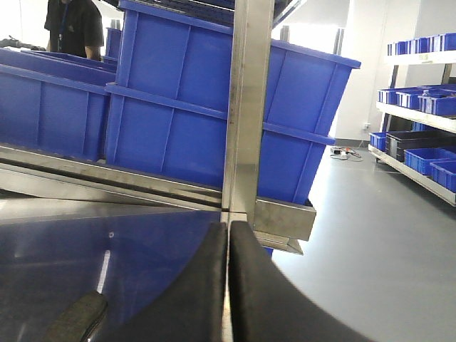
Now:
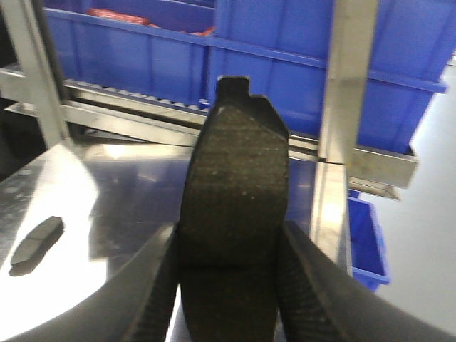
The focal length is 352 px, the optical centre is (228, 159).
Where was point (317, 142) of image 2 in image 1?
[220, 194]
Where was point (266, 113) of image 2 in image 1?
moved
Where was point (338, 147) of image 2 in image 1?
[241, 198]
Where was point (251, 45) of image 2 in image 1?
[152, 94]
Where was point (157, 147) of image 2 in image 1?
[36, 203]
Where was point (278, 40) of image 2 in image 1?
[180, 91]
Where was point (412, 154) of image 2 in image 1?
[311, 206]
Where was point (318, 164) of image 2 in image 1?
[222, 213]
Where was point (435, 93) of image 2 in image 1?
[327, 146]
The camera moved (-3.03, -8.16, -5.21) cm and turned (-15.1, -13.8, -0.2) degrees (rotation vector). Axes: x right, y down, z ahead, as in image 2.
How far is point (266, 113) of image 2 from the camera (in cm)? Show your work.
Match in image 1: it moved, so can't triangulate
Depth ≈ 11.2 cm
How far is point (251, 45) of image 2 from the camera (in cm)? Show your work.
Match in image 1: (152, 94)
Lens distortion: small
Corrected for the turn = (152, 94) rotated by (15.1, 13.8, 0.2) degrees = (236, -7)
Parallax in y = -7 - 45 = -52 px
Pixels from centre = -7 - 159 = -166 px
Depth = (focal length · move down - pixels from centre · move ahead) / parallax = (352 · (-8.16) - (-166) · (-5.21)) / (-52) = (-2872.32 - 864.86) / (-52) = -3737.18 / (-52) = 71.9 cm
